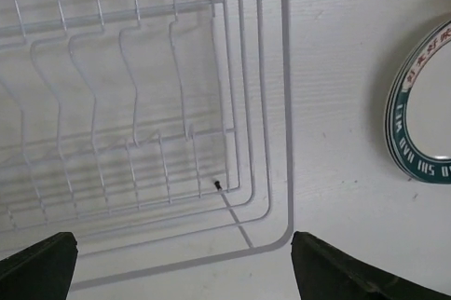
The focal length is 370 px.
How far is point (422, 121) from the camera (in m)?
0.382
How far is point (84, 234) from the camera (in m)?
0.383
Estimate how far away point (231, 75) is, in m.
0.347
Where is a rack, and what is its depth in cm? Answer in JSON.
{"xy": [86, 103], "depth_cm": 33.4}
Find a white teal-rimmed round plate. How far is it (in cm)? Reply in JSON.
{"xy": [438, 111], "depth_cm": 38.1}
